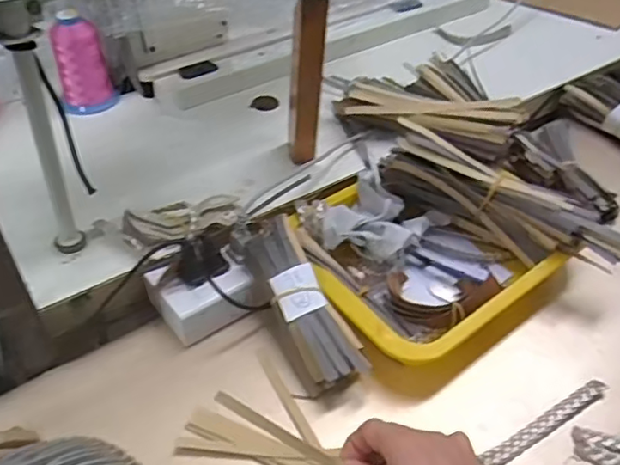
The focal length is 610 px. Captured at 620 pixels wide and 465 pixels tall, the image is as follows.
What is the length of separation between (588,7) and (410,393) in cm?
69.6

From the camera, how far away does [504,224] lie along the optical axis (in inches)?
22.54

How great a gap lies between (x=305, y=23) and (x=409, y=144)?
0.153 meters

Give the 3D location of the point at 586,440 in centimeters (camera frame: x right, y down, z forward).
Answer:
(20.8, 15.7, 46.8)

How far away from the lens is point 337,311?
50.5 cm

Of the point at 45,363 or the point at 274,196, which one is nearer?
the point at 45,363

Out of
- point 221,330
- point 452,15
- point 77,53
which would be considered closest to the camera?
point 221,330

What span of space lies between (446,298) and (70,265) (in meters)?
0.343

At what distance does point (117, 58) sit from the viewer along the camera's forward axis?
72.1cm

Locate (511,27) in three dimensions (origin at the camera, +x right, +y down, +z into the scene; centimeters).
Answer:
(28.4, -28.9, 86.8)

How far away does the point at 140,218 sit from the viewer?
0.555 m

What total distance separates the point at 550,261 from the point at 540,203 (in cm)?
5.3

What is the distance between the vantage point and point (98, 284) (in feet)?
1.737

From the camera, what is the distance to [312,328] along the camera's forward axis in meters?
0.493

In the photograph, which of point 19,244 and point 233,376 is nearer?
point 233,376

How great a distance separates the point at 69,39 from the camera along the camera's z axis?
67.5 centimetres

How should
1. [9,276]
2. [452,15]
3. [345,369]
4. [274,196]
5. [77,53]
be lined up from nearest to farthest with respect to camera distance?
[9,276], [345,369], [274,196], [77,53], [452,15]

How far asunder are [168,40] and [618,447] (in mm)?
631

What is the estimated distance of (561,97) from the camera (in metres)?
0.771

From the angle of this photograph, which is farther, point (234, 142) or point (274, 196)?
point (234, 142)

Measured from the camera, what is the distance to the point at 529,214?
21.95 inches

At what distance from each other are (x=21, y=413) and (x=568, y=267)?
1.623 feet

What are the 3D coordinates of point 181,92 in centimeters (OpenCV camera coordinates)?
(-15.1, -16.4, 71.4)
